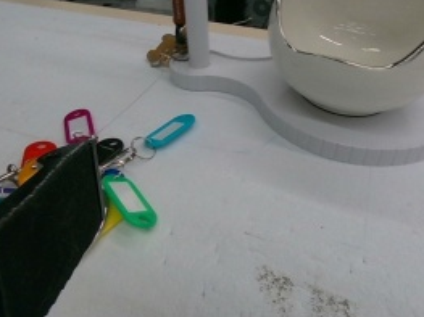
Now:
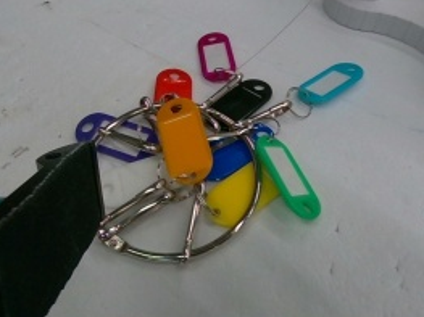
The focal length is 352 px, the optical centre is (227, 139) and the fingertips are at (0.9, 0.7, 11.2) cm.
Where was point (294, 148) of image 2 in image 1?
[138, 181]
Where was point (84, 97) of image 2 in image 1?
out of view
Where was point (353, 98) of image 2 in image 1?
[190, 139]
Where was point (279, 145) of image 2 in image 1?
[124, 180]
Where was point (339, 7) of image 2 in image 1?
[178, 76]
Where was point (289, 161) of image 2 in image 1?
[132, 190]
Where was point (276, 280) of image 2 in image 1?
[119, 279]
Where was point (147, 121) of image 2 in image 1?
[12, 182]
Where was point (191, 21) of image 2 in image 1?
[60, 104]
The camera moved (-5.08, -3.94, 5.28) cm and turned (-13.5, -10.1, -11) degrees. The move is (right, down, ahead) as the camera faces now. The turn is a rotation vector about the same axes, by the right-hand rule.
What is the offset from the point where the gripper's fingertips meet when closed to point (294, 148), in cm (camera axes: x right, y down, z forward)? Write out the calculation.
Same point in image 1: (138, 181)
Lens distortion: small
Without the rotation = (138, 181) rotated by (13.5, 10.1, 11) degrees = (203, 86)
Parallax in x = 203 - 294 = -91 px
Pixels from centre = 203 - 227 = -24 px
Depth = (focal length · move right - pixels from centre · move ahead) / parallax = (352 · (-5.08) - (-24) · 5.28) / (-91) = (-1788.16 - (-126.72)) / (-91) = -1661.44 / (-91) = 18.3 cm
Right of the camera = (x - centre x) · depth / focal length = (294 - 227) · 18.3 / 352 = 3.5 cm
Down from the camera = (y - centre y) · depth / focal length = (148 - 139) · 18.3 / 352 = 0.5 cm
Offset = (right, down, depth) - fingertips = (3.5, 0.5, 18.3) - (0.9, 0.7, 11.2) = (2.6, -0.2, 7.1) cm
Between the fingers? no
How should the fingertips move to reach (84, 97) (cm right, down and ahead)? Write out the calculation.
Same point in image 1: out of view, so can't triangulate
Depth ≈ 20.8 cm
Right of the camera = (x - centre x) · depth / focal length = (84 - 227) · 20.8 / 352 = -8.5 cm
Down from the camera = (y - centre y) · depth / focal length = (97 - 139) · 20.8 / 352 = -2.5 cm
Offset = (right, down, depth) - fingertips = (-8.5, -2.5, 20.8) - (0.9, 0.7, 11.2) = (-9.4, -3.2, 9.6) cm
Between the fingers? no
